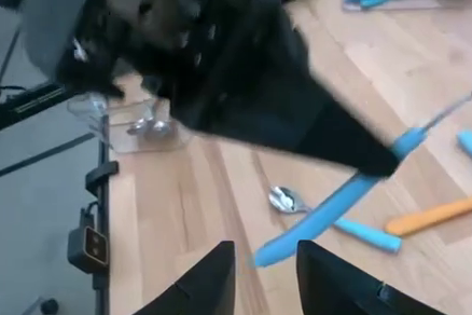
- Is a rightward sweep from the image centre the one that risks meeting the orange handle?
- Yes.
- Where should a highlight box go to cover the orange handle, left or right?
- Right.
